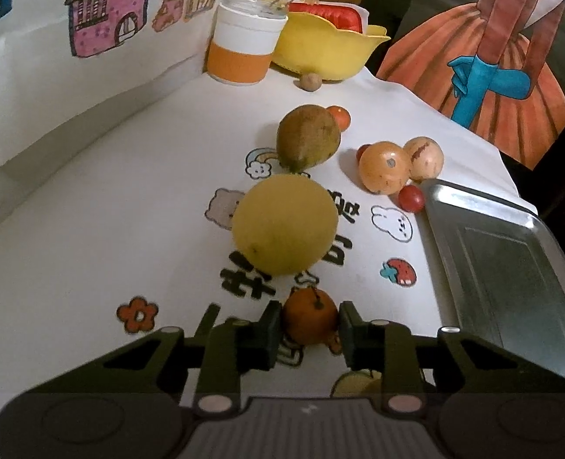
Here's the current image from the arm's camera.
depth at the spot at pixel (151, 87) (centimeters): 27
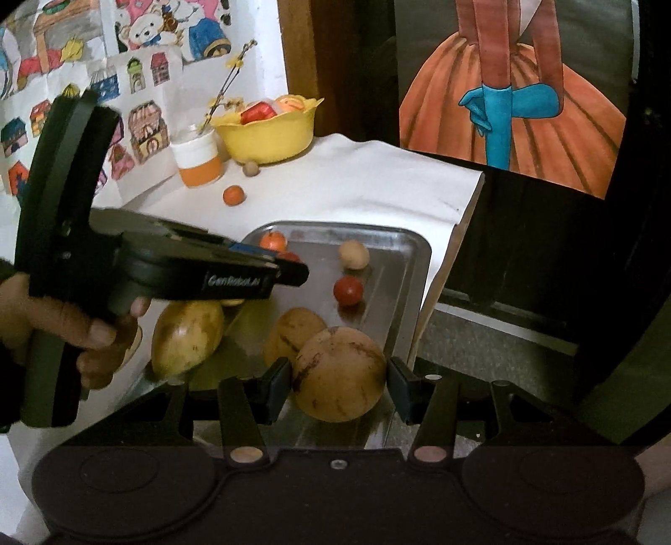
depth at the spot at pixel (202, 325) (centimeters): 21
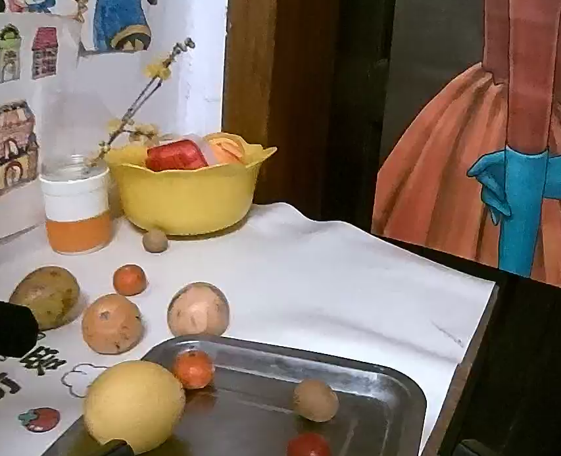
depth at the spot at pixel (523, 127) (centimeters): 73
